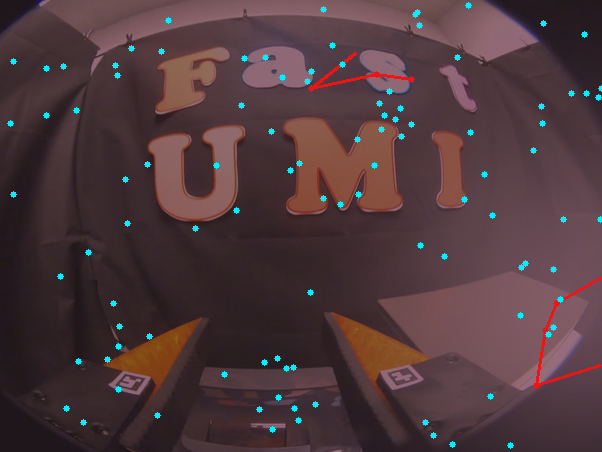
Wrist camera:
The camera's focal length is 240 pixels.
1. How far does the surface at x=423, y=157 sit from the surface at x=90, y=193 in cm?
117.8 cm
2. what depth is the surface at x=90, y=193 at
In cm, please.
60.0 cm
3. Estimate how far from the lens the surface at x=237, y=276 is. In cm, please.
74.3 cm
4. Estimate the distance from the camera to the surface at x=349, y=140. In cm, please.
71.8 cm
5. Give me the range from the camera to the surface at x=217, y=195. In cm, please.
70.1 cm
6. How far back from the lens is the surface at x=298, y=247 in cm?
74.2 cm
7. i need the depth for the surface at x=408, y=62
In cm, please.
71.5 cm
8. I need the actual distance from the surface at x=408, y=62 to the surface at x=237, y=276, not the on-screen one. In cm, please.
118.1 cm
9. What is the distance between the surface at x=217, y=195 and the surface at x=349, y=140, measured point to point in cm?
45.8 cm
